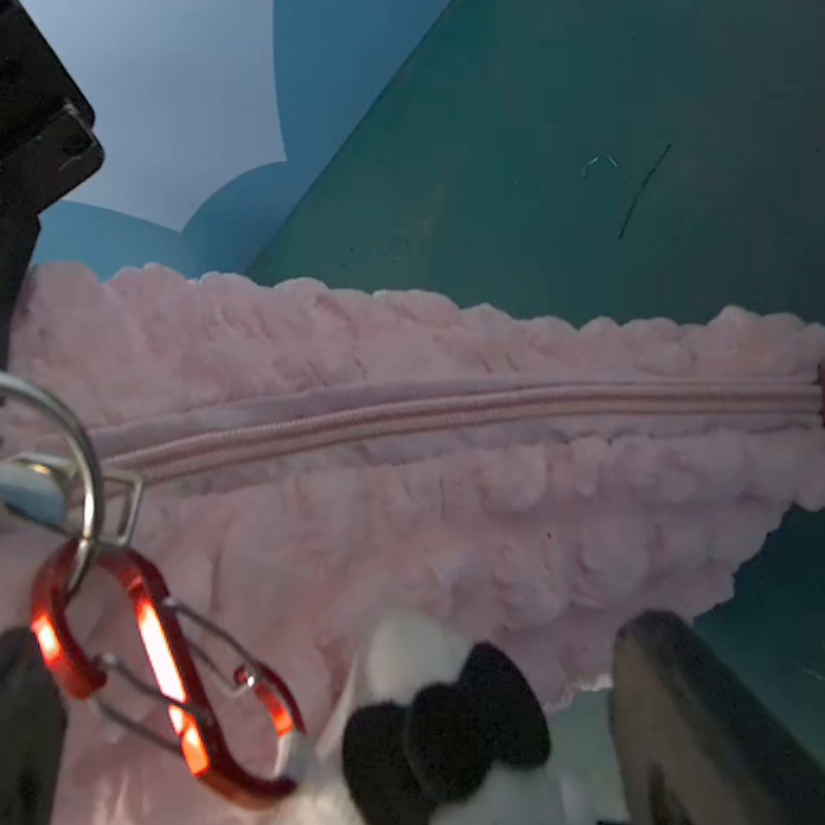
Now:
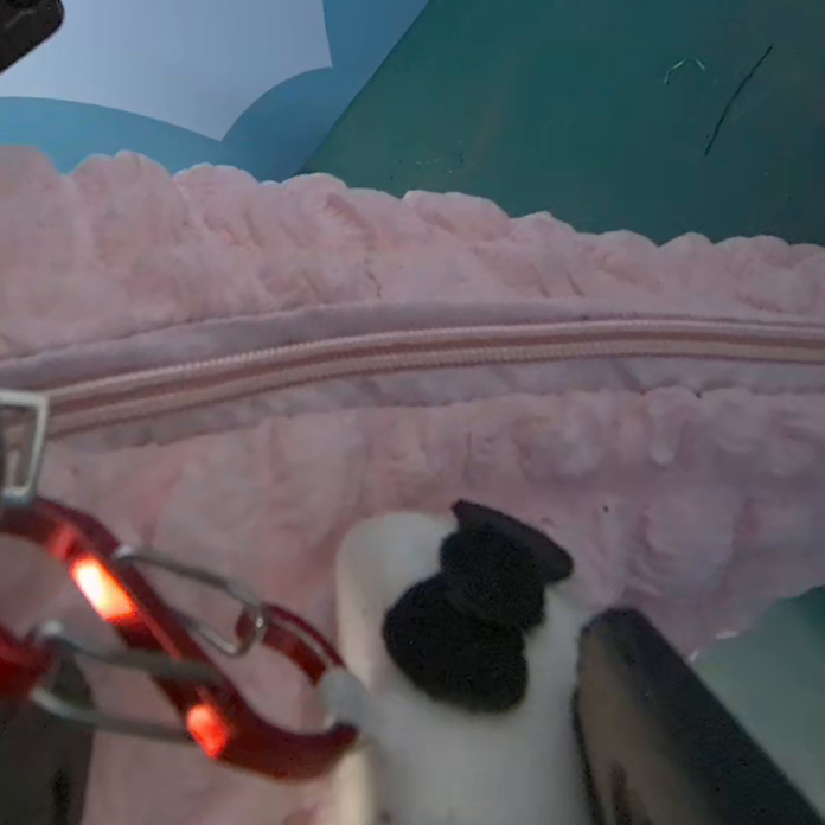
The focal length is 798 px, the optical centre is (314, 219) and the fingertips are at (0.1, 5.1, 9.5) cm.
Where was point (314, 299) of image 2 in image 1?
[317, 382]
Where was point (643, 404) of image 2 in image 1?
[568, 452]
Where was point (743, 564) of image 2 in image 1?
[659, 580]
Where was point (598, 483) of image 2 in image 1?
[540, 515]
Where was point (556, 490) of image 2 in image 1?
[510, 522]
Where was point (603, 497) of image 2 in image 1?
[546, 526]
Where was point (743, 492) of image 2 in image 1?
[652, 519]
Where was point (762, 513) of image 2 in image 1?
[668, 535]
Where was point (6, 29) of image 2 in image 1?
[60, 170]
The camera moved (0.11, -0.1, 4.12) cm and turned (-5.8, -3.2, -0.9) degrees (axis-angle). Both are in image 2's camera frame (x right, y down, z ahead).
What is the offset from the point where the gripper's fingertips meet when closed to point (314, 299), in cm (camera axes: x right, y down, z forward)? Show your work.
In image 1: (317, 382)
Lens distortion: small, but non-square pixels can throw off triangulation
Estimated depth: about 14.5 cm
Right of the camera: about 0.0 cm
Down from the camera: about 1.3 cm
From the fingertips = (right, down, depth) - fingertips = (0.0, 1.3, 14.5) - (0.1, 5.1, 9.5) = (-0.1, -3.8, 5.0) cm
Is that point where the fingertips would close? no
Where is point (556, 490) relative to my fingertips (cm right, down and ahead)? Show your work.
In image 1: (510, 522)
Lens distortion: small, but non-square pixels can throw off triangulation
Estimated depth: about 15.3 cm
Right of the camera: about 4.6 cm
Down from the camera: about 4.8 cm
From the fingertips = (right, down, depth) - fingertips = (4.6, 4.8, 15.3) - (0.1, 5.1, 9.5) = (4.5, -0.3, 5.8) cm
Is that point where the fingertips would close? no
